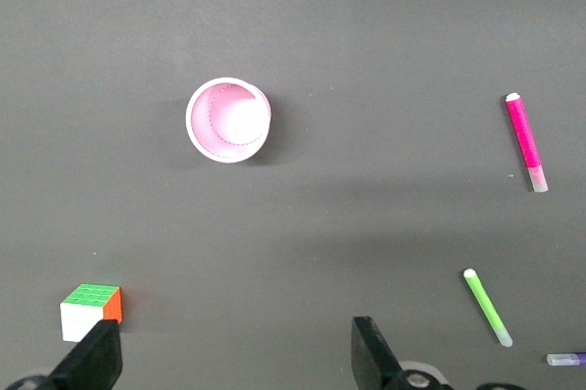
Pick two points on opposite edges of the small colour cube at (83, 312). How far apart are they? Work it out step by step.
True size ≈ 8.4 cm
Opposite edges: (60, 314), (121, 311)
Apparent size = √((121 - 60)² + (314 - 311)²) = 61 px
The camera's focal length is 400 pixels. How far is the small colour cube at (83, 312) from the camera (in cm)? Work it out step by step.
Distance from the camera = focal length × true size / apparent size = 400 × 8.4 / 61 = 55.1 cm
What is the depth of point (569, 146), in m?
0.494
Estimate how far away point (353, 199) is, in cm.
53.4
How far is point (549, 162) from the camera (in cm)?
50.1
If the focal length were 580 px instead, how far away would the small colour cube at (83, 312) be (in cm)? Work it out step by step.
Distance from the camera = focal length × true size / apparent size = 580 × 8.4 / 61 = 79.9 cm
